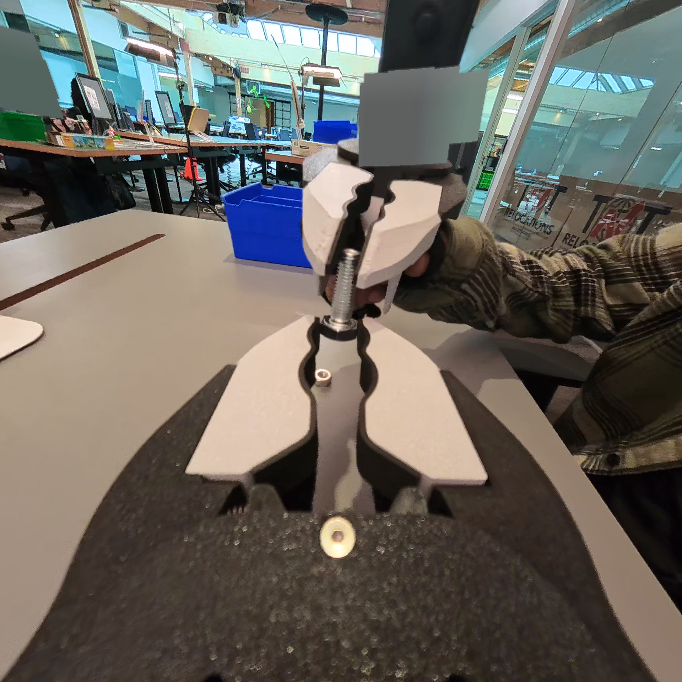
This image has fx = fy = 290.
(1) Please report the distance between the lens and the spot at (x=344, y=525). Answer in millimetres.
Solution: It's roughly 52 mm from the lens.
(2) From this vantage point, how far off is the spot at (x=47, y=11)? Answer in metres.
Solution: That's 4.872 m.
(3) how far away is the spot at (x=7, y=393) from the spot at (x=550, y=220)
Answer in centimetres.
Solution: Looks like 393.8 cm.
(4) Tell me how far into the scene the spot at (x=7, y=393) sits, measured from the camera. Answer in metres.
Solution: The spot at (x=7, y=393) sits about 0.227 m away.
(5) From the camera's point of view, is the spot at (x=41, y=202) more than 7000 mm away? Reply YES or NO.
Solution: NO
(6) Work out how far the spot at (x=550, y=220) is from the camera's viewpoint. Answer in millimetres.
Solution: 3005 mm from the camera.
